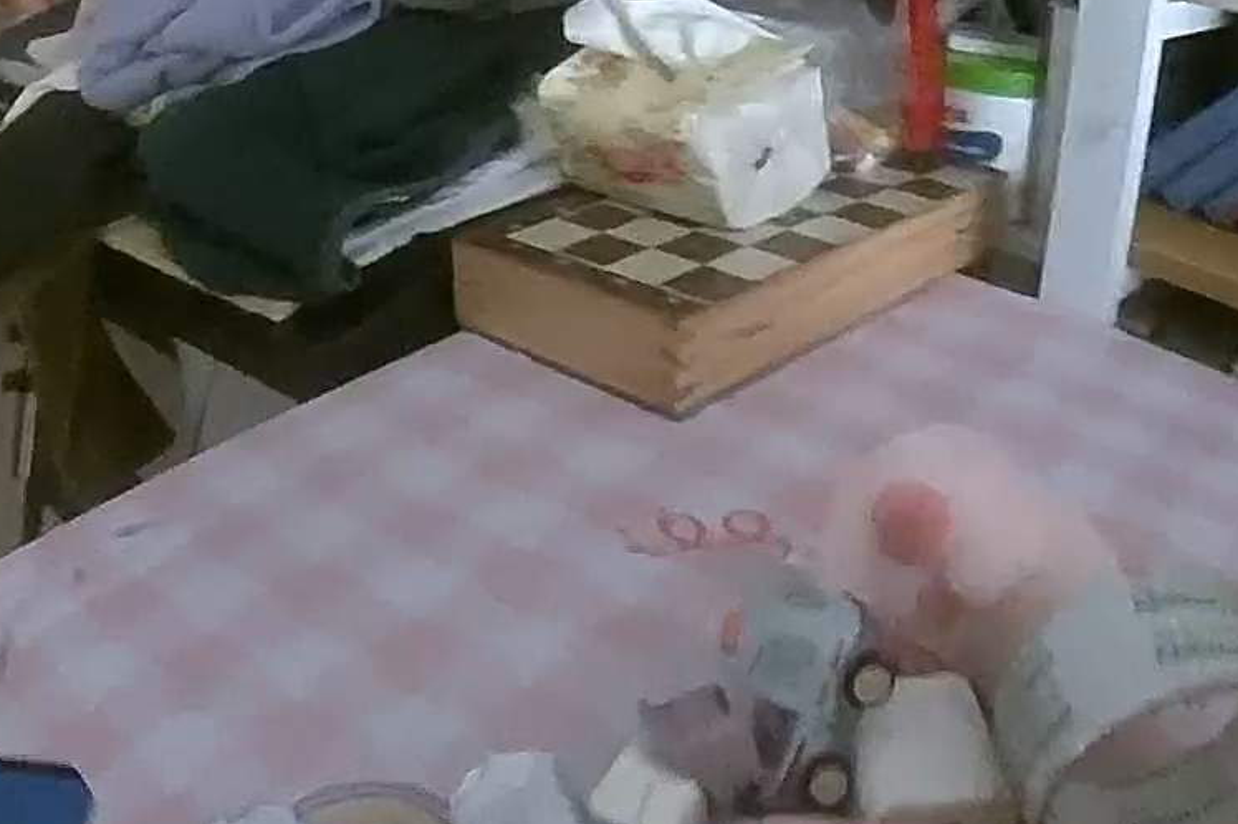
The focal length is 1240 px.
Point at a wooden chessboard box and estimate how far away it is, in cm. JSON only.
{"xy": [725, 267], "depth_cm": 54.1}
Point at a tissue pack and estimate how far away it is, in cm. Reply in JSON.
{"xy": [692, 126], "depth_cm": 53.0}
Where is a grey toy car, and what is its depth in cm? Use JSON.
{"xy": [808, 664], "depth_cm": 32.6}
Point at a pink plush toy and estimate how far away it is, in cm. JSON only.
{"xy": [957, 515], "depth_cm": 35.0}
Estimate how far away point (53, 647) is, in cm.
38.3
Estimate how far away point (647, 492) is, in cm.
48.1
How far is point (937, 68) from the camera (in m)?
0.657
